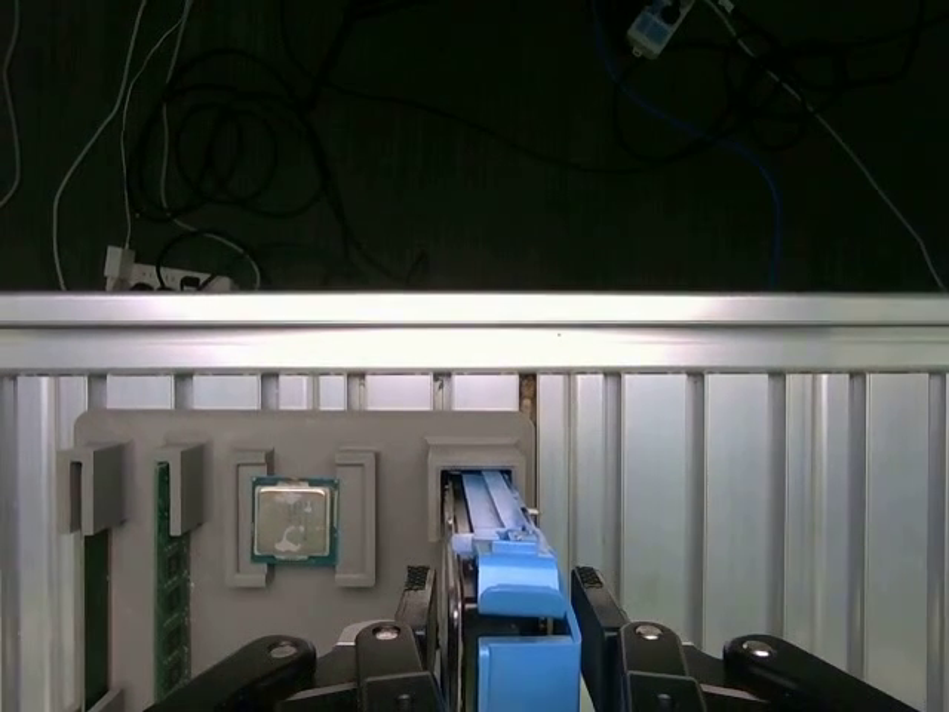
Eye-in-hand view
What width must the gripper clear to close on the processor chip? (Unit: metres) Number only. 0.034
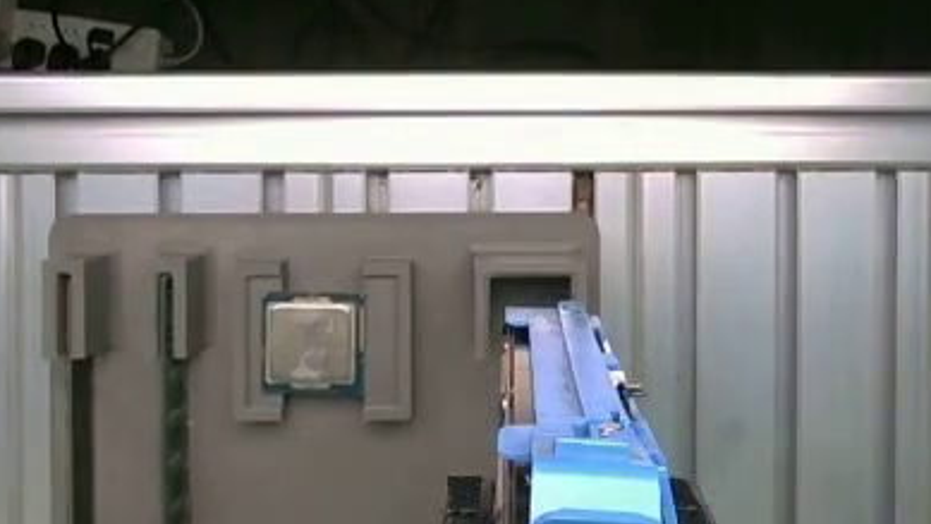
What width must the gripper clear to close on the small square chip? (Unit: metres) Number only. 0.036
